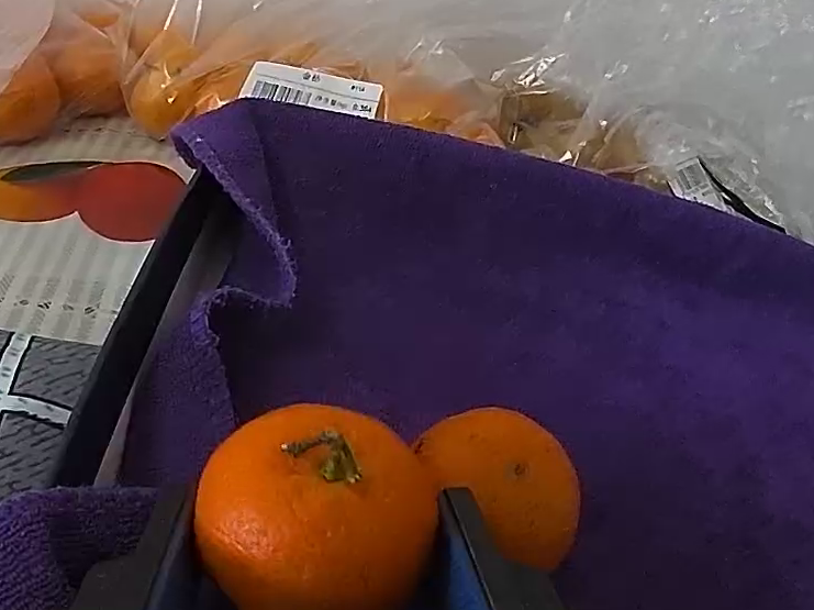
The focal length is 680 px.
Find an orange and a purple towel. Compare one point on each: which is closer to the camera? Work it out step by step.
Orange: pixel (312, 503), depth ≈ 9.7 cm
Purple towel: pixel (739, 395), depth ≈ 20.5 cm
Comparison: 9.7 < 20.5
Answer: orange
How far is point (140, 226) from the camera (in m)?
0.232
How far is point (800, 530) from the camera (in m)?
0.164
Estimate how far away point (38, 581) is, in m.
0.096
